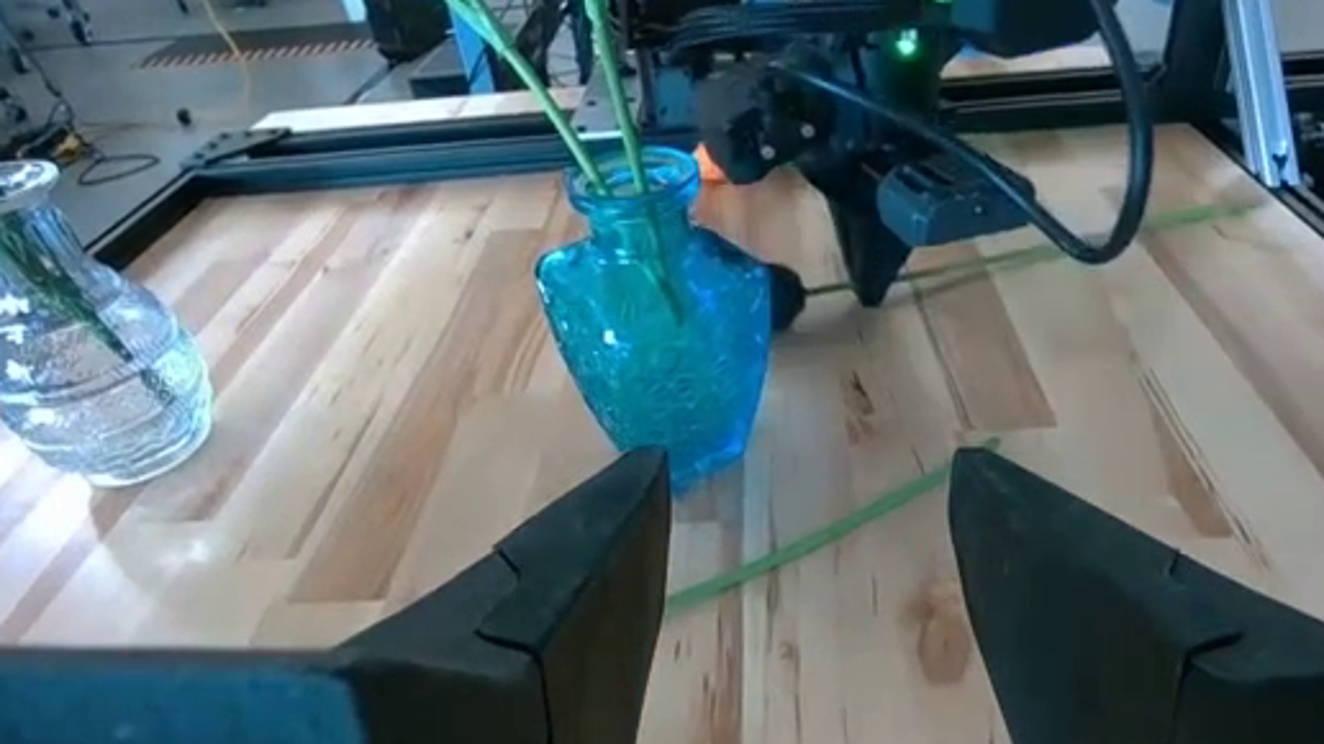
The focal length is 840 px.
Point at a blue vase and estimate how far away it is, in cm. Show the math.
Position in the image: (650, 288)
Edges: (568, 363), (756, 259)
Size in pixels = sqrt((756 - 568)**2 + (363 - 259)**2) = 215 px
Physical size ~ 7.8 cm
Depth = focal length * physical size / size in pixels = 840 * 7.8 / 215 = 30.5 cm
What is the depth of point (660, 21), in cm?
52.2
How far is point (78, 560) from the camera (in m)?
0.333
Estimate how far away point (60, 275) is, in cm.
32.7
